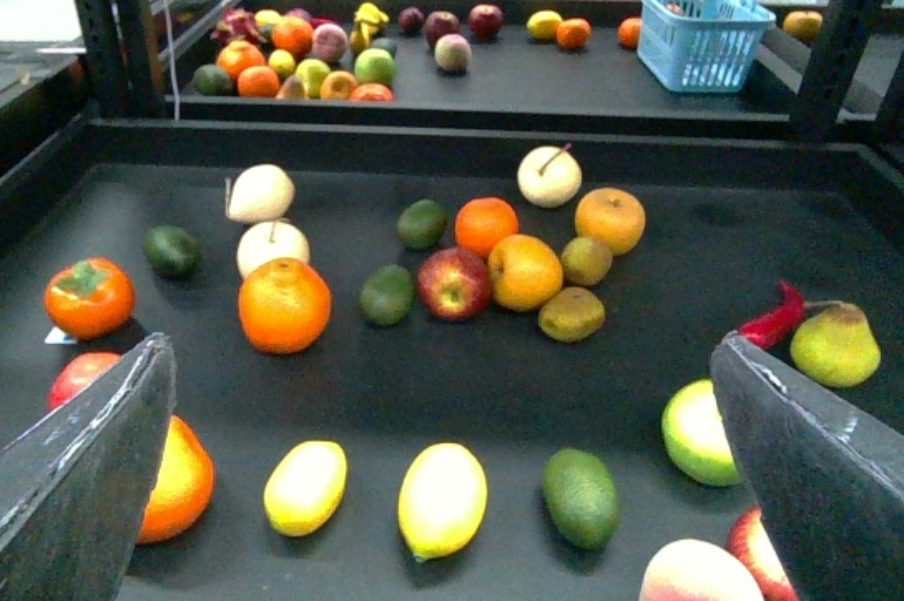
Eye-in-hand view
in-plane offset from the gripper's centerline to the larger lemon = 1.3 inches to the right, 14.3 inches down.
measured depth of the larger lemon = 19.5 inches.
